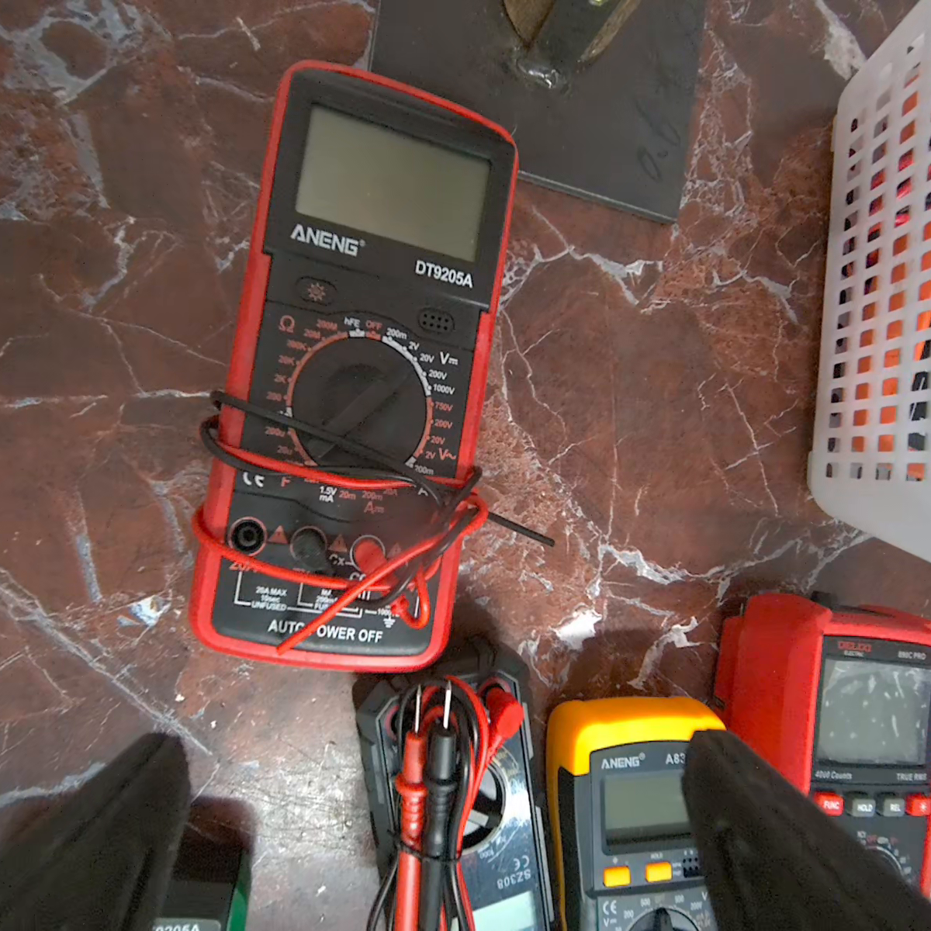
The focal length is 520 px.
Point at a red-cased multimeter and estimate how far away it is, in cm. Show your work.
Position in the image: (387, 176)
Opposite edges: (309, 665), (395, 83)
Size in the image = √((395 − 309)² + (665 − 83)²) = 588 px
Actual size ≈ 18.4 cm
Distance = focal length × actual size ÷ size in the image = 520 × 18.4 ÷ 588 = 16.3 cm
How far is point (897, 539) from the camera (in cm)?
19.9
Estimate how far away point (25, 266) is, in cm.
17.9
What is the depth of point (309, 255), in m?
0.168
